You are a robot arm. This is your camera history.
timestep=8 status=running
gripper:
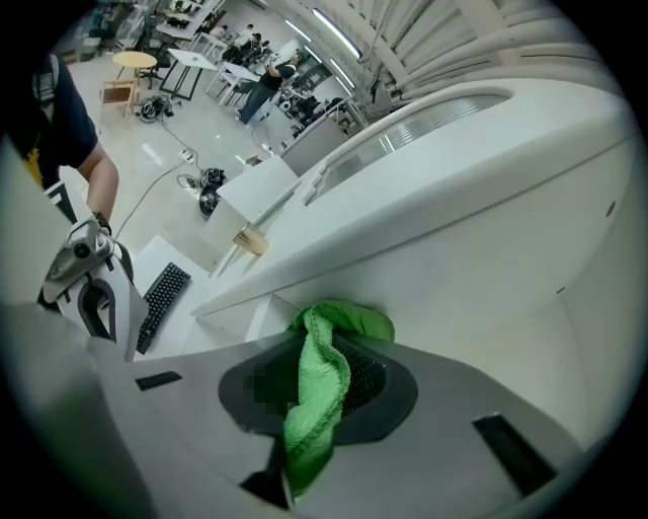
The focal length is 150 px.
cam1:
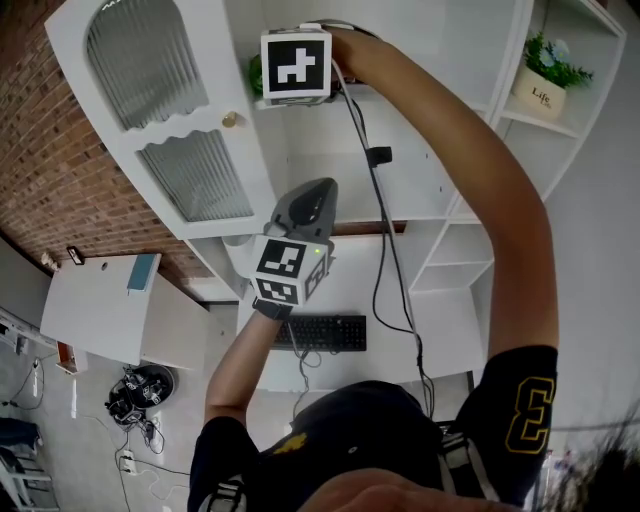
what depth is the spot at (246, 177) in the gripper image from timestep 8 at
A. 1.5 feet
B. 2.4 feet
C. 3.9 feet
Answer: C
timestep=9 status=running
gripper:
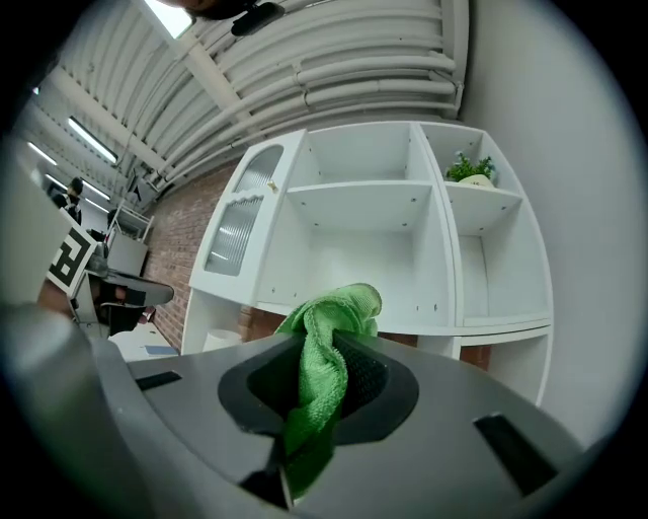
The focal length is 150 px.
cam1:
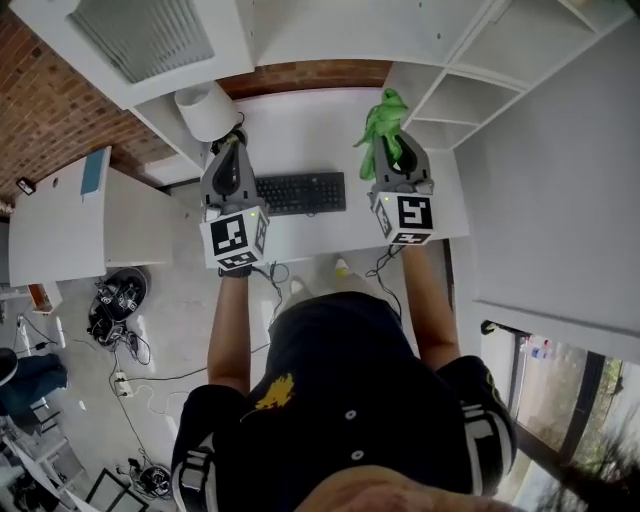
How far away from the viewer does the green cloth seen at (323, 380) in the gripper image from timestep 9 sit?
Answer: 0.3 feet
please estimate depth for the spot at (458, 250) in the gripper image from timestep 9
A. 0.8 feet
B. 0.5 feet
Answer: A
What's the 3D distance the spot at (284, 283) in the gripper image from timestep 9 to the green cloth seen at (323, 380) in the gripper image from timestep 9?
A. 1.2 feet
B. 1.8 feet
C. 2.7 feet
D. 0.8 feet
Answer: A
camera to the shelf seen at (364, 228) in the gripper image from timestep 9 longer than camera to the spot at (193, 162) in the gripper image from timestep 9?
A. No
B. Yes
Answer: A
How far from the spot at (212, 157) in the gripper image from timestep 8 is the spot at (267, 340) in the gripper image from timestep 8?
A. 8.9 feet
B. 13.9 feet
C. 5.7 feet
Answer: A
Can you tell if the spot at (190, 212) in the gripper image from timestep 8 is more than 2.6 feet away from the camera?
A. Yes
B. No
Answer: A
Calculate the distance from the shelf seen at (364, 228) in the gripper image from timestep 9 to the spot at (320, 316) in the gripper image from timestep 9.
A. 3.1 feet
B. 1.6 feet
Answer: B
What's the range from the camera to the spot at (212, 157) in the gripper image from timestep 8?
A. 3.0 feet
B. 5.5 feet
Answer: B
